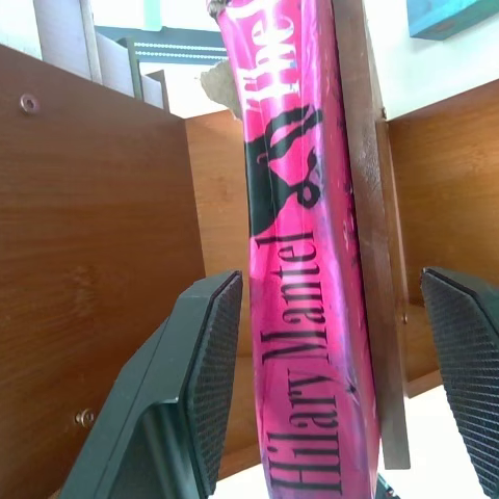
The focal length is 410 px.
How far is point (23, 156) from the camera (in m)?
0.165
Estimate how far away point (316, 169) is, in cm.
9.4
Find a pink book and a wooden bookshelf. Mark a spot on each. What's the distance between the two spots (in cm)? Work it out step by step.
Pink book: pixel (310, 311), depth ~ 9.6 cm
Wooden bookshelf: pixel (85, 261), depth ~ 19.6 cm
Difference in the image plane ~ 10.5 cm
Depth difference = 19.6 - 9.6 = 10.0 cm
Total distance = sqrt(difference in the image plane**2 + depth difference**2) = sqrt(10.5**2 + 10.0**2) = 14.5 cm
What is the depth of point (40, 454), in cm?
16.3
